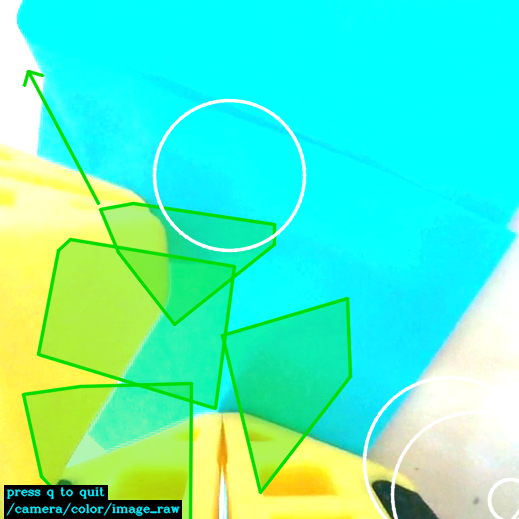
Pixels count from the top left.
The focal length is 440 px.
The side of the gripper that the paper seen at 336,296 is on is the right.
